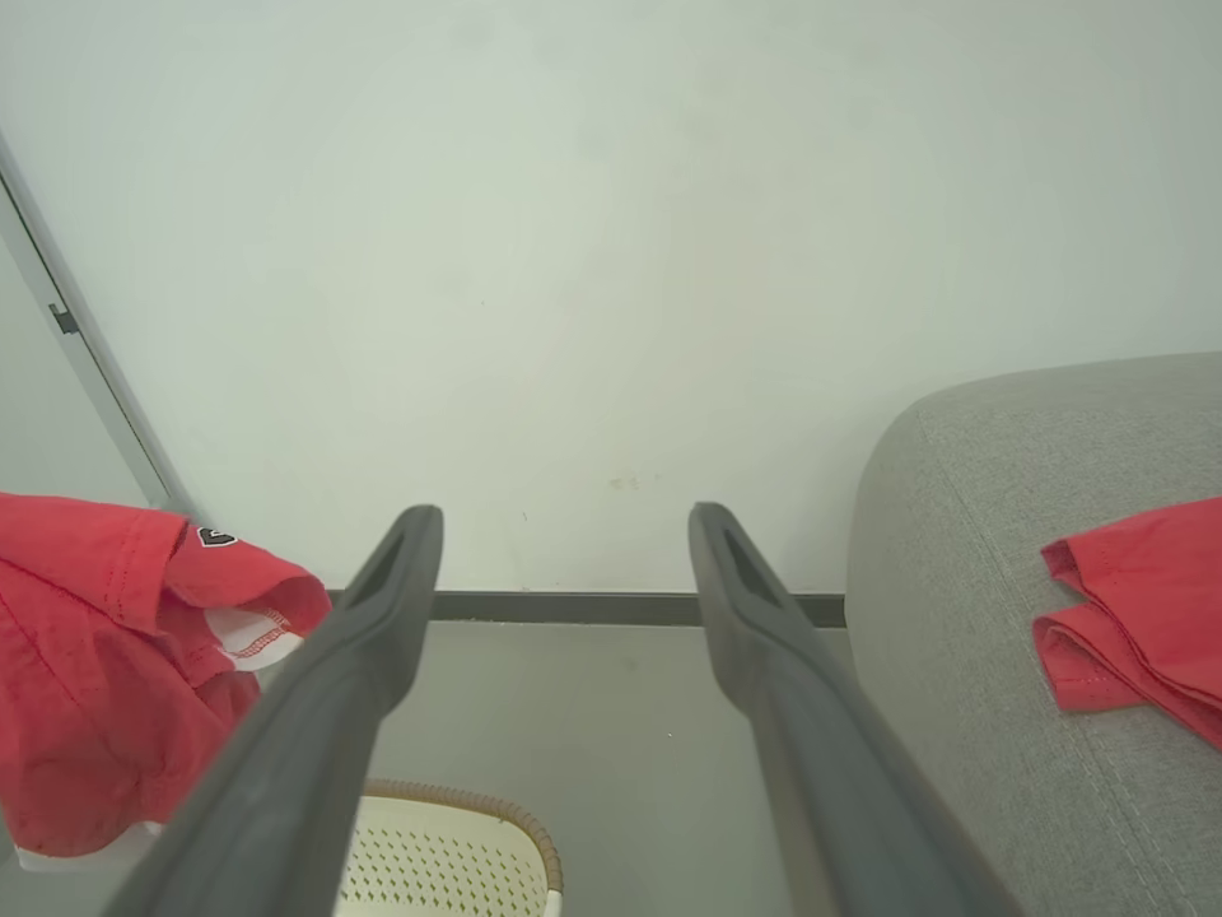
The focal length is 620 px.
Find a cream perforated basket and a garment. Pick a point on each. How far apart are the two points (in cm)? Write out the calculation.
Cream perforated basket: at (451, 855), depth ≈ 49.4 cm
Garment: at (122, 613), depth ≈ 23.0 cm
Difference in the image plane ≈ 24.8 cm
Depth difference = 49.4 − 23.0 = 26.4 cm
Total distance = √(difference in the image plane² + depth difference²) = √(24.8² + 26.4²) = 36.2 cm
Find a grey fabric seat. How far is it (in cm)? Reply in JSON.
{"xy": [1124, 823], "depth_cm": 20.9}
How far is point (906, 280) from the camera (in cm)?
52.6
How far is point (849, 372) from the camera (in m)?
0.577
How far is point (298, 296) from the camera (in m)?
0.669
